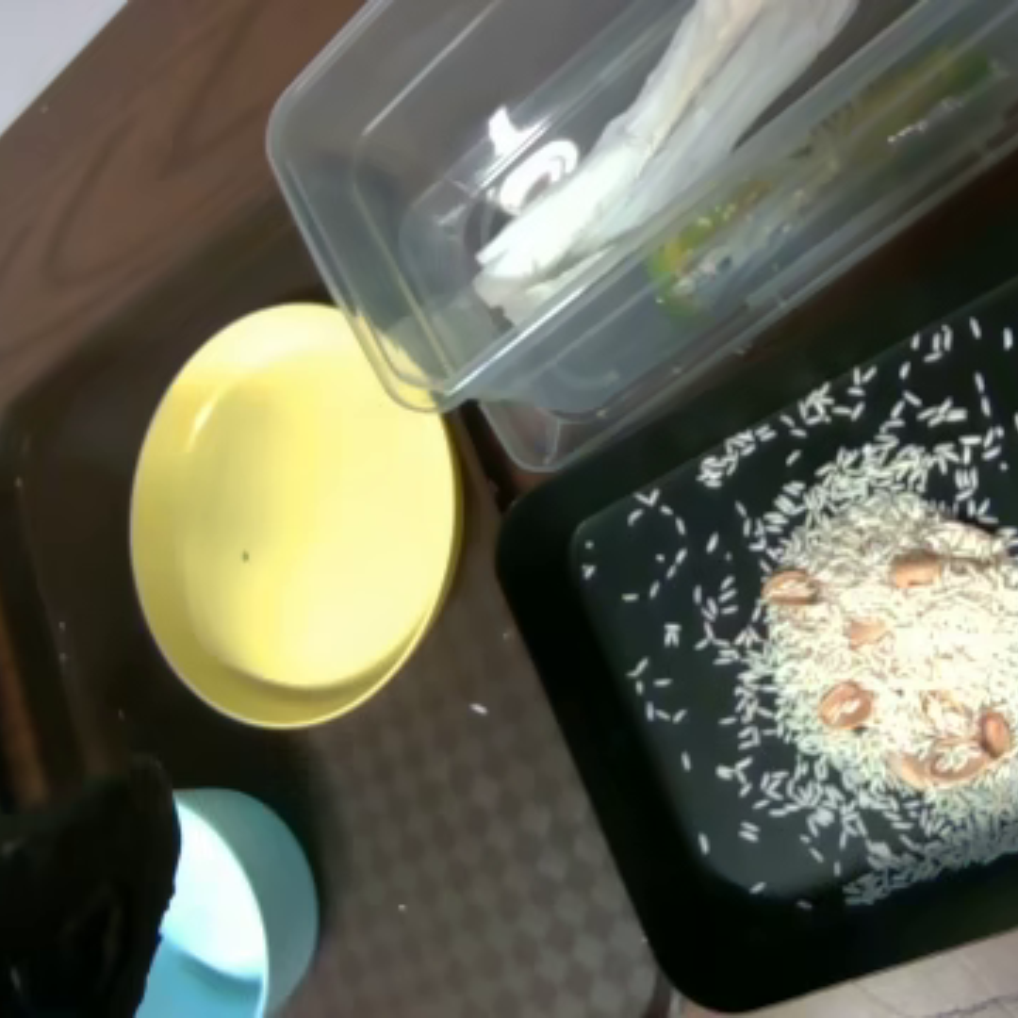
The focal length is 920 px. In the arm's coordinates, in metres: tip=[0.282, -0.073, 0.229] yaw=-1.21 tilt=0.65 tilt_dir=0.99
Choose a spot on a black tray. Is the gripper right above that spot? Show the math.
Black tray: pixel (747, 951)
Spot straight below the gripper: (904, 664)
Error right in the picture ~ -0.055 m
Error up in the picture ~ -0.100 m
Picture right, in the arm's axes = (cos(yaw), sin(yaw)) = (cos(-1.21), sin(-1.21)) = (0.353, -0.936)
Picture up, in the arm's axes = (-sin(yaw), cos(yaw)) = (0.936, 0.353)
Move = error right * picture right + error up * picture up = -0.055 * (0.353, -0.936) + (-0.100) * (0.936, 0.353) = (-0.113, 0.016) m
Goal = tip + move = (0.282, -0.073) + (-0.113, 0.016) = (0.169, -0.057) m
Distance to move = sqrt((-0.113)**2 + 0.016**2) = 0.114 m
Lined up (within 0.02 m)? 0.114 >= 0.02, so no
